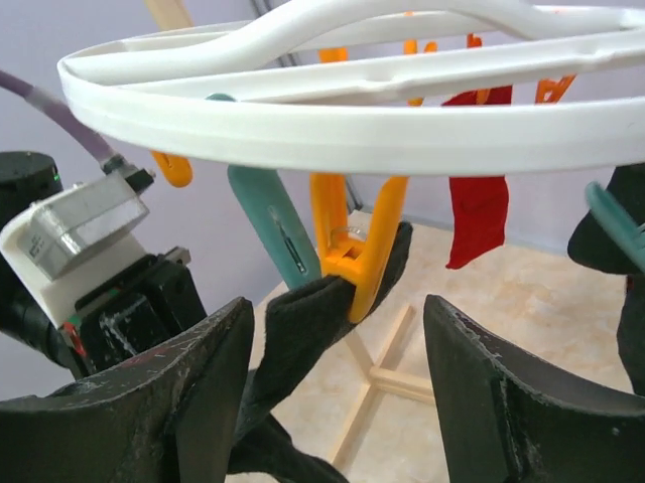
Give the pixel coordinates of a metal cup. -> No metal cup visible
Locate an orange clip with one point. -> x=356, y=247
